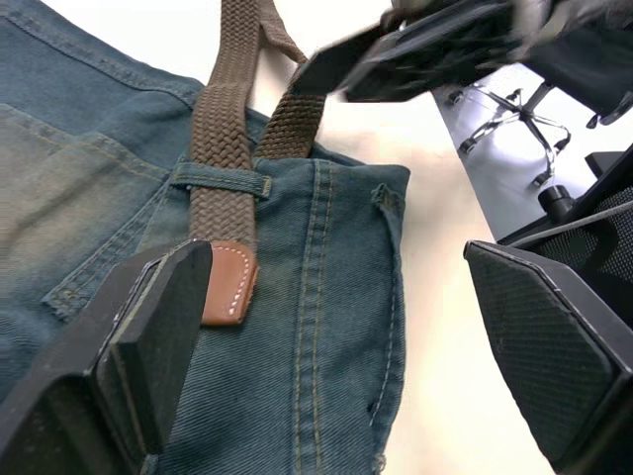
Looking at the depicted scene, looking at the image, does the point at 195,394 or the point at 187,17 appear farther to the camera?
the point at 187,17

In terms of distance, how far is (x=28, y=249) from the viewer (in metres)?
0.170

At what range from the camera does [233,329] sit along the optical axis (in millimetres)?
165

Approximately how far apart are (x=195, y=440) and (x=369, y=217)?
137 millimetres

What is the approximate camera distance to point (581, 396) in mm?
62

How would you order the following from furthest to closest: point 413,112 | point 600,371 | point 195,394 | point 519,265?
point 413,112 > point 195,394 > point 519,265 > point 600,371

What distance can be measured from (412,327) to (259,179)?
0.110 m

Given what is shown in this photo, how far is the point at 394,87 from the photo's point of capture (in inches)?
7.31

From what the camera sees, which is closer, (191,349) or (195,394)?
(191,349)

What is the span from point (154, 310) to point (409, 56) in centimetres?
15.3

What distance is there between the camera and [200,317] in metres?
0.094

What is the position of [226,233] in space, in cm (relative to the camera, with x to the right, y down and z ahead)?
(-4.3, -0.2, 18.6)

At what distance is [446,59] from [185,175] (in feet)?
0.454

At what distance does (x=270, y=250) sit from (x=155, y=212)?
0.202 feet

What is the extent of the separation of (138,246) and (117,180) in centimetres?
4.6

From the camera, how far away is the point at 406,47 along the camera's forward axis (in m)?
0.167

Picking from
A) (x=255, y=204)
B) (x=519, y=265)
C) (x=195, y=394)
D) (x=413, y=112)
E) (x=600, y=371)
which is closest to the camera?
(x=600, y=371)

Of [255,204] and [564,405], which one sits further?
[255,204]

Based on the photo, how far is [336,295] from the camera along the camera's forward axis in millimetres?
186

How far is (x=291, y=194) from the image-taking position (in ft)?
0.691

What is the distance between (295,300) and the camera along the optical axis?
18.0 centimetres

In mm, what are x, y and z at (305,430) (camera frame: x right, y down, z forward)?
(-4, 74, 147)

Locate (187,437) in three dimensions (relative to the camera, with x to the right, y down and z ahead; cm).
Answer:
(-4.5, 7.1, 13.6)
